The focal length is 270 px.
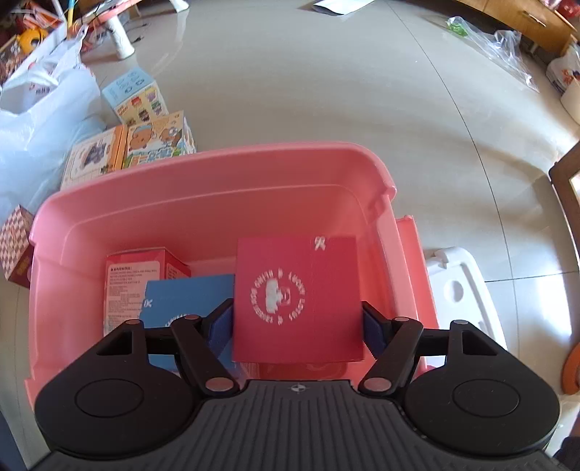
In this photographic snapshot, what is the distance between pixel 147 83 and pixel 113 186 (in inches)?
9.14

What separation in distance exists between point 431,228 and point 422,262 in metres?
0.17

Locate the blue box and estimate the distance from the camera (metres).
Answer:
(188, 301), 0.166 metres

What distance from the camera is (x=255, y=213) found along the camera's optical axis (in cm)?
21.3

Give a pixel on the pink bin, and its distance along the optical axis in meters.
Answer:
(217, 203), 0.195 meters

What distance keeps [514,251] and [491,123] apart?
0.954 ft

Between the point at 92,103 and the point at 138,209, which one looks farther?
the point at 92,103

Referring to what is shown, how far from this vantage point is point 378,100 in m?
0.40

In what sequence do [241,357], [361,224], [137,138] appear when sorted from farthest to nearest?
[137,138] → [361,224] → [241,357]

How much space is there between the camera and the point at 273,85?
0.41m

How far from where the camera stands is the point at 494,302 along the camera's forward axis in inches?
11.28

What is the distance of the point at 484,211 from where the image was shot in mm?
335

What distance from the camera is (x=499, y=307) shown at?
284 millimetres

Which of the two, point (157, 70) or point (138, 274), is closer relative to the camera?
point (138, 274)

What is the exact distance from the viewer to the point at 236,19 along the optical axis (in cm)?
51.8

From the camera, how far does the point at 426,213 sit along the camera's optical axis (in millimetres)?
328

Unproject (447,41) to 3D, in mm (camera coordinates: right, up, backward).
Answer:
(453, 602, -546)

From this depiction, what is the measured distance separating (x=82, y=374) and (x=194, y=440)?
1.62 inches

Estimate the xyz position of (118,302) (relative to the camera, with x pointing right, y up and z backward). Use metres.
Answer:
(-0.160, -0.055, -0.201)

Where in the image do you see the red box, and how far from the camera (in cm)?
(297, 297), 12.6 cm
